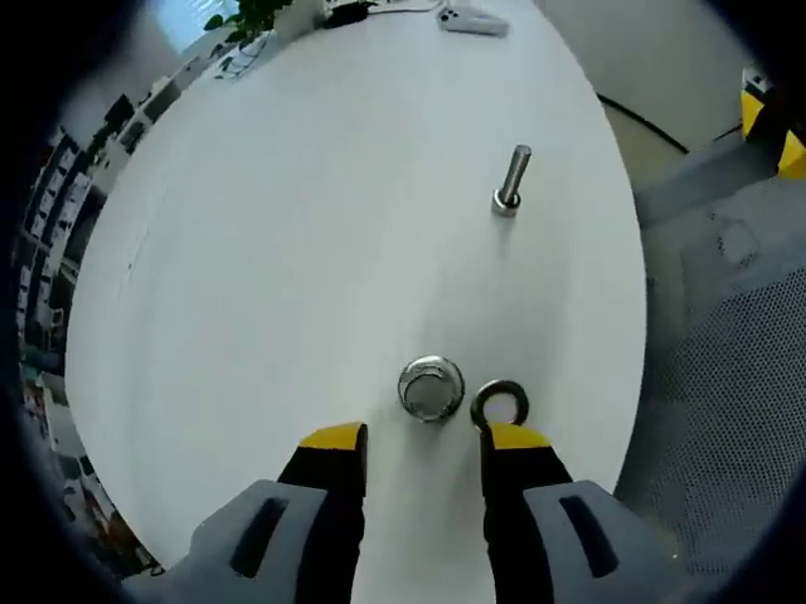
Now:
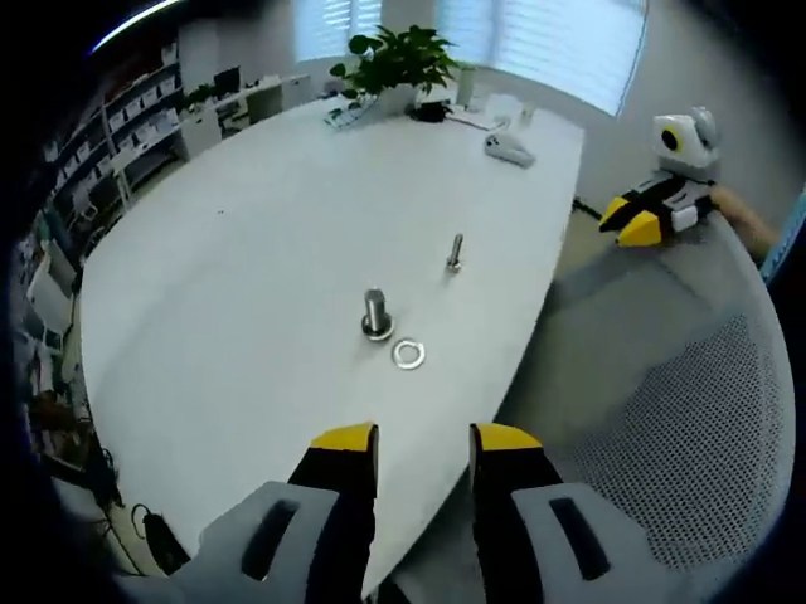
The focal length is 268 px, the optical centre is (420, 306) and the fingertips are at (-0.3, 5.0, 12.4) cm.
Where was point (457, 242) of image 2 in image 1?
[520, 160]
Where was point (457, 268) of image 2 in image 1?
[514, 207]
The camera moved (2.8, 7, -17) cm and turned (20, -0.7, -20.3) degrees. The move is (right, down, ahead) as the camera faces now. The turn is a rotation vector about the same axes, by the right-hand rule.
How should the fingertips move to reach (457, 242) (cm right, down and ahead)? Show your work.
Same point in image 1: (520, 160)
Lens distortion: too large to triangulate
Estimated depth ≈ 31.7 cm
Right of the camera ≈ 4.5 cm
Down from the camera ≈ -7.8 cm
From the fingertips = (right, down, depth) − fingertips = (4.5, -7.8, 31.7) − (-0.3, 5.0, 12.4) = (4.8, -12.8, 19.3) cm
Between the fingers? no
